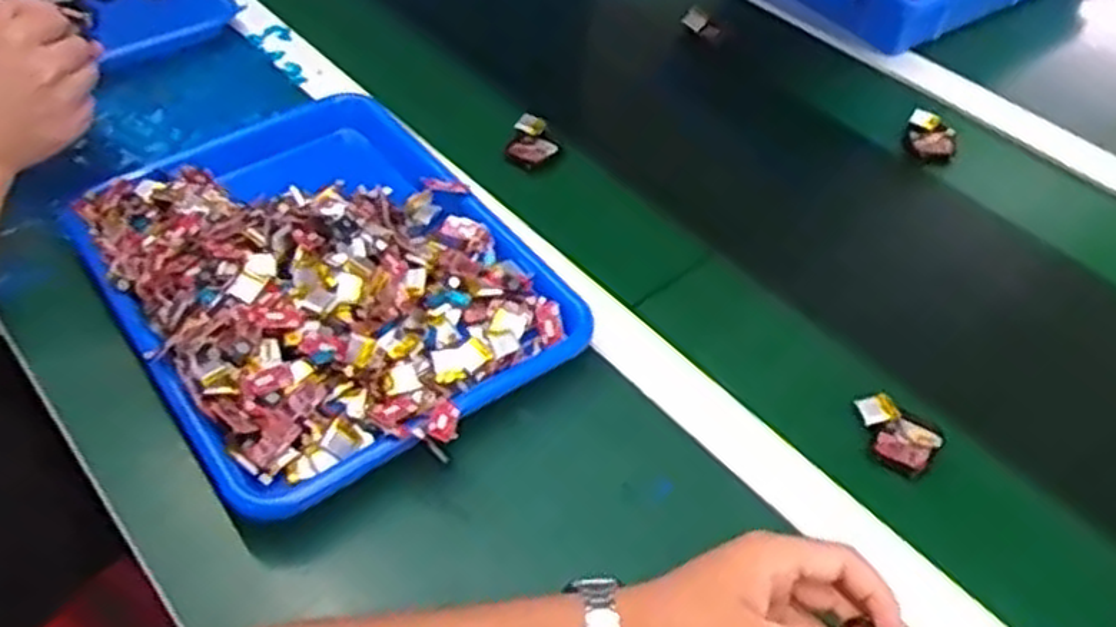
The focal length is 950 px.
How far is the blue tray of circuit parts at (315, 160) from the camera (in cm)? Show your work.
Opposite edges: (198, 462), (545, 262)
Actual size ≈ 27.4 cm
Size in pixels = √((545 − 198)² + (462 − 262)²) = 401 px
Depth = focal length × actual size ÷ size in pixels = 950 × 27.4 ÷ 401 = 64.9 cm
